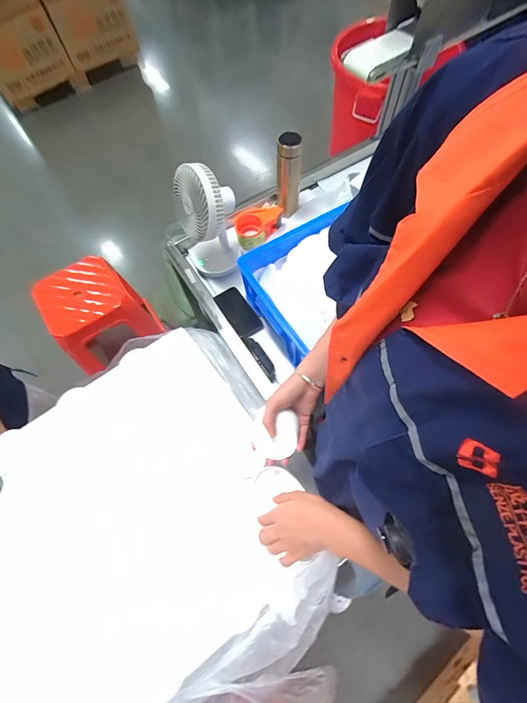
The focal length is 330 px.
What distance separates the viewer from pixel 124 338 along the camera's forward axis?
1.628m

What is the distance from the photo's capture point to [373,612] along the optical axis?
124.5cm

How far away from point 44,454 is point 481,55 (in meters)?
0.821

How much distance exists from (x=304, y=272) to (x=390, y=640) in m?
1.317

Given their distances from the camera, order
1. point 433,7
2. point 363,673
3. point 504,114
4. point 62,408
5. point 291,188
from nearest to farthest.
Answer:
point 504,114, point 62,408, point 291,188, point 433,7, point 363,673

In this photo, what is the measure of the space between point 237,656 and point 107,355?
1469 mm

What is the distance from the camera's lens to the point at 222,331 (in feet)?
2.895

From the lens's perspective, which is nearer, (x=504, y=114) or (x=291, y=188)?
(x=504, y=114)

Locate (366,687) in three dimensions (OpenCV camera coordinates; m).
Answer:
(0.342, 1.114, 1.096)

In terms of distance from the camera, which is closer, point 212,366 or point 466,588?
point 466,588

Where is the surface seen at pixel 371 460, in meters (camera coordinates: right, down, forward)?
(0.074, 0.075, 0.227)

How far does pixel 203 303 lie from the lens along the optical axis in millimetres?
861

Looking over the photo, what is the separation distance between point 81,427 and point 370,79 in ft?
4.380

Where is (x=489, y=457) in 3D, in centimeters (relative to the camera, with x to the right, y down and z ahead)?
(12.5, 5.9, 18.3)

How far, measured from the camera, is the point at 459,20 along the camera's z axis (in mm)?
1116

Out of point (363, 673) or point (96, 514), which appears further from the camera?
point (363, 673)

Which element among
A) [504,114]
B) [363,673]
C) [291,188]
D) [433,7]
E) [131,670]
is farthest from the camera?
[363,673]

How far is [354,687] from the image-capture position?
109.7 centimetres

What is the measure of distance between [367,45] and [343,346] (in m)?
1.346

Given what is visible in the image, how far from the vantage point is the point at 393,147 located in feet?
0.927

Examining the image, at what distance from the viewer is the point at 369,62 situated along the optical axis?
114.0 cm

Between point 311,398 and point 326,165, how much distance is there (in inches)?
33.10

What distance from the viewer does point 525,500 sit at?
179 millimetres
